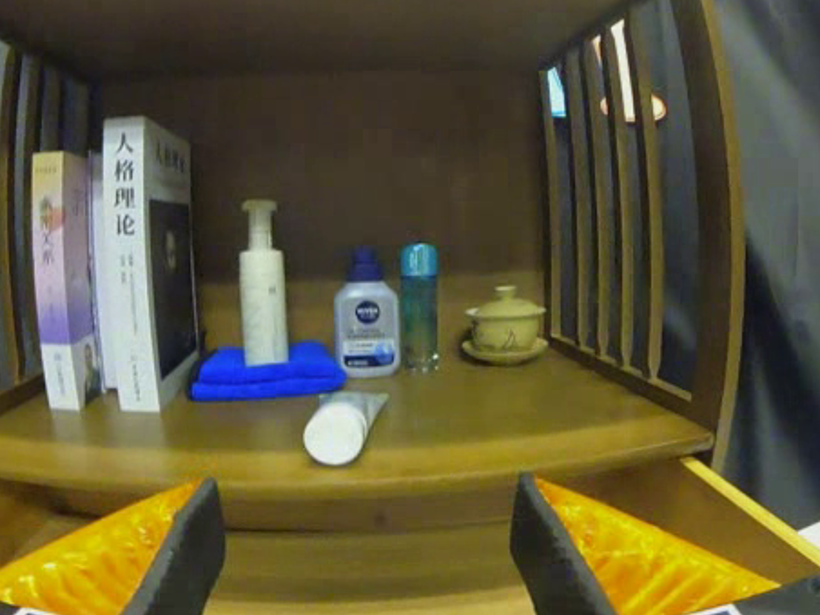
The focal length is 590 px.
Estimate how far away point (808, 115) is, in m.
0.955
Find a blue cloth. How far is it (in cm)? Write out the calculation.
Position in the image: (229, 381)
Edge pixels: (195, 378), (338, 365)
Apparent size = √((338 − 195)² + (378 − 365)²) = 144 px
Actual size ≈ 12.6 cm
Depth = focal length × actual size / apparent size = 590 × 12.6 / 144 = 51.6 cm
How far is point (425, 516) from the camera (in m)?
0.420
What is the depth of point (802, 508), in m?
0.878
